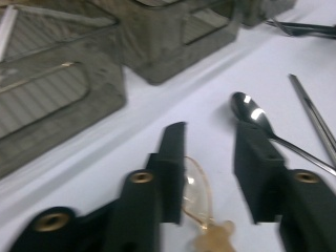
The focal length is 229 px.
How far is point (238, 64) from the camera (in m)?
0.269
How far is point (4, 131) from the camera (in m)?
0.176
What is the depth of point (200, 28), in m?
0.246
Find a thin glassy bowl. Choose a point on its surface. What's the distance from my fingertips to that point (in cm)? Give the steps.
Where the fingertips would meet: at (209, 141), depth ≈ 11.4 cm
Thin glassy bowl: at (196, 190), depth ≈ 16.4 cm
Ahead = object depth - fingertip depth = 16.4 - 11.4 = 5.0 cm
Right of the fingertips ≈ -0.5 cm
Down from the fingertips ≈ 3.9 cm
Total distance = √(ahead² + right² + down²) = √(5.0² + (-0.5)² + 3.9²) = 6.4 cm
